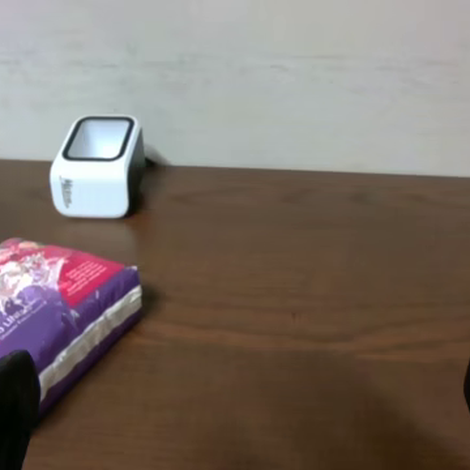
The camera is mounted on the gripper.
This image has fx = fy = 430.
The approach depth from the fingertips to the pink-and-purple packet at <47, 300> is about 6.2 in.
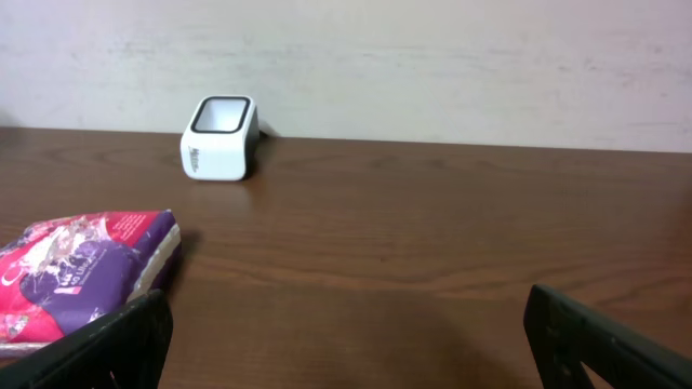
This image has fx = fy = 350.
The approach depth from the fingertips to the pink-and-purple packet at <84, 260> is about 5.7 in.
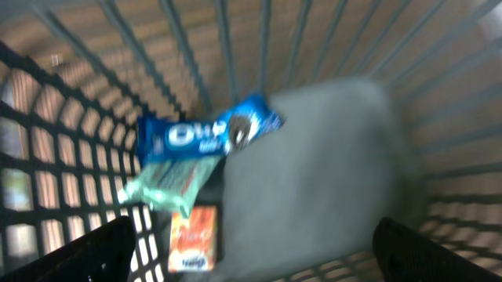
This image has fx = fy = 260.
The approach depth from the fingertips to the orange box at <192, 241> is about 6.0 in.
